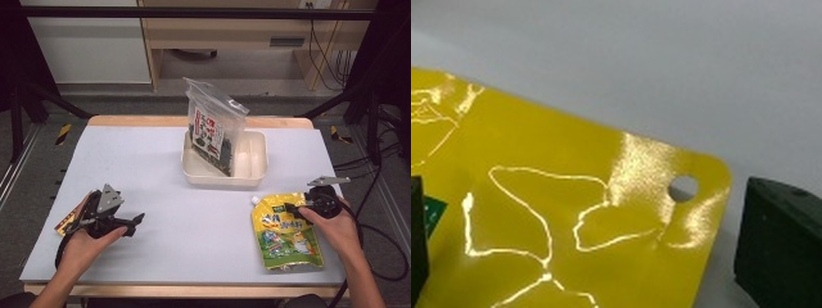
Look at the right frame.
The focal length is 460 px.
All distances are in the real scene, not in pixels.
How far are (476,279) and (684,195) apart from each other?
0.05 metres

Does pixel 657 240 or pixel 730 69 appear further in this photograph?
pixel 730 69

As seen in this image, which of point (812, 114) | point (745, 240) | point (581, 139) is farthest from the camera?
point (812, 114)

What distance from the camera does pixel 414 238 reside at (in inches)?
3.04

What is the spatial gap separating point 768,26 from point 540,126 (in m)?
0.09

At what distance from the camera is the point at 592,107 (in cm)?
13.8

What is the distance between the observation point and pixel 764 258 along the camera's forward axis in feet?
0.29

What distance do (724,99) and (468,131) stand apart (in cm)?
7.5

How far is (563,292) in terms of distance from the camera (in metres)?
0.10

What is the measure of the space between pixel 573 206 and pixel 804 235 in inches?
1.95

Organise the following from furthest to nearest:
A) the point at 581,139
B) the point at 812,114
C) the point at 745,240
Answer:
1. the point at 812,114
2. the point at 581,139
3. the point at 745,240

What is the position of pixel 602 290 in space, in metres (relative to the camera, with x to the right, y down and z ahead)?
(-0.003, 0.030, 0.099)

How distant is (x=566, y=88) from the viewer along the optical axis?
0.463 ft

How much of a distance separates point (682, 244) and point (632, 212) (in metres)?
0.01

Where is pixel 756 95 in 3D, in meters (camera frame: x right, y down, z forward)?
(0.040, -0.017, 0.143)

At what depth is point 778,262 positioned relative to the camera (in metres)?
0.08

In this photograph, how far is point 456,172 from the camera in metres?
0.11

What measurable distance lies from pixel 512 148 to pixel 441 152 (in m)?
0.02

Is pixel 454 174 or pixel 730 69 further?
pixel 730 69

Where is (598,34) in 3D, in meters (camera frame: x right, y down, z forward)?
(-0.006, -0.039, 0.152)

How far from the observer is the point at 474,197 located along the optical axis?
0.349 ft

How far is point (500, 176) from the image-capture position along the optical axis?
0.11 m

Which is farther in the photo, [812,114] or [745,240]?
[812,114]
